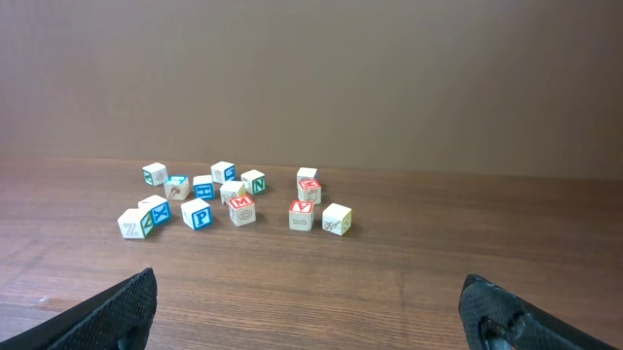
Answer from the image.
depth at the spot at <291, 154>: 635 mm
proximity winner the spot at <28, 307> vs the spot at <162, 175>: the spot at <28, 307>
viewer distance to the spot at <238, 334>: 292 mm
true distance the spot at <28, 307> to the spot at <162, 175>: 282 mm
